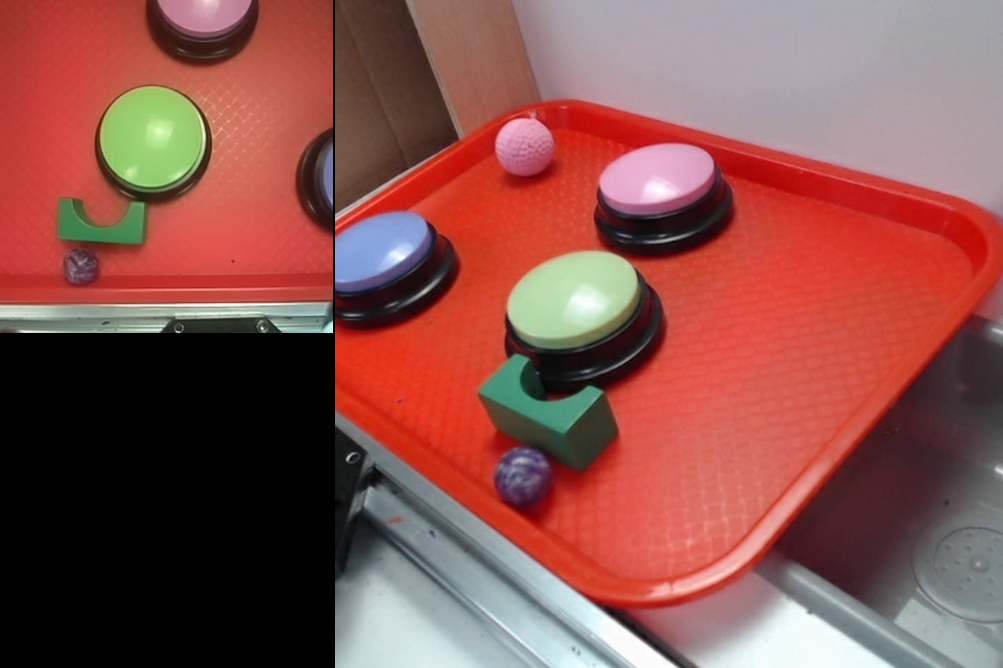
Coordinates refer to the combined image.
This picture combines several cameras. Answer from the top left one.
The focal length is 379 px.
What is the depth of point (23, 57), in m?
0.300
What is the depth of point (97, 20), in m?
0.301
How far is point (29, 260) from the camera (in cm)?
29.6
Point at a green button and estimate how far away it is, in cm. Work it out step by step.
Position in the image: (151, 140)
Endpoints: (99, 137), (205, 137)
Size in the image = 205 - 99 = 106 px
Real size ≈ 7.5 cm
Depth = focal length * real size / size in the image = 379 * 7.5 / 106 = 26.8 cm
